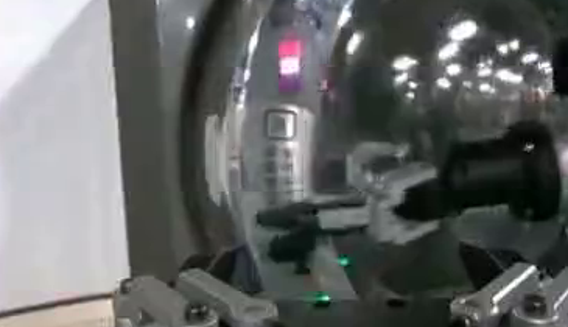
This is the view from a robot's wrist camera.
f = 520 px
is the spot at x=25, y=45 closer than 2900mm to the camera
True or false? -> True
In terms of distance from the camera, by what margin does the spot at x=53, y=249 exceed the spot at x=560, y=145, in millimetres? Number only. -> 843
From the viewpoint of this shot, is the spot at x=35, y=154 under 2000mm away? True or false? -> True
Distance from camera: which is greater, the spot at x=22, y=52 or the spot at x=185, y=193? -> spot at x=22, y=52
Is distance camera to the spot at x=185, y=196 smaller than 300mm? True or false? -> False
